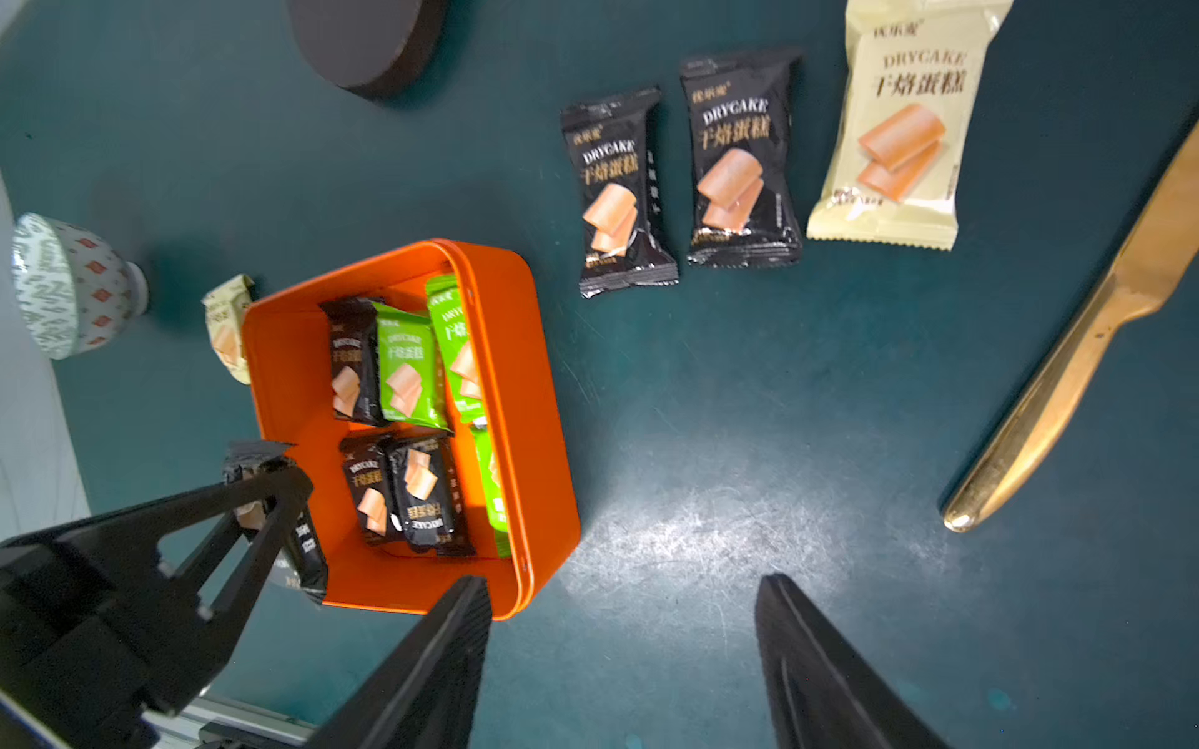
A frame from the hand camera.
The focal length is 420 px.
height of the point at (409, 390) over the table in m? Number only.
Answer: 0.017
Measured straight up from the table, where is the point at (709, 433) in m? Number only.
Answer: 0.000
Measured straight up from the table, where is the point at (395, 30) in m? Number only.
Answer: 0.019
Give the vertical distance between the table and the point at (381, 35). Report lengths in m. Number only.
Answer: 0.019
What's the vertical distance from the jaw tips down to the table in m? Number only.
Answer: 0.139
